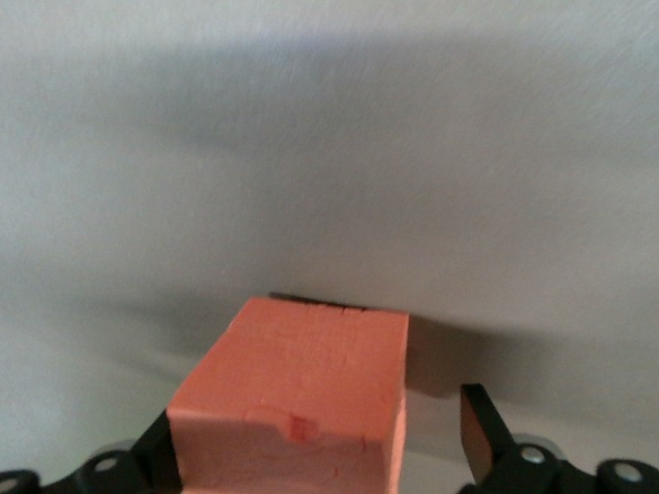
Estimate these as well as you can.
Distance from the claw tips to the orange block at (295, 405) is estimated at 5.5 cm.
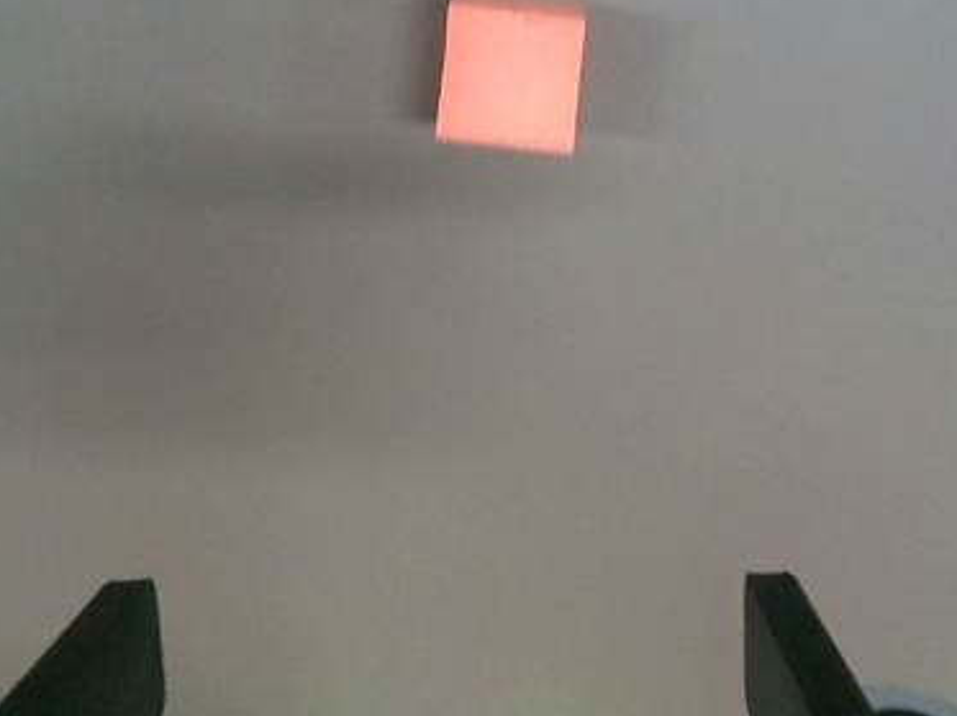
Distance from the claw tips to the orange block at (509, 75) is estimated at 30.6 cm.
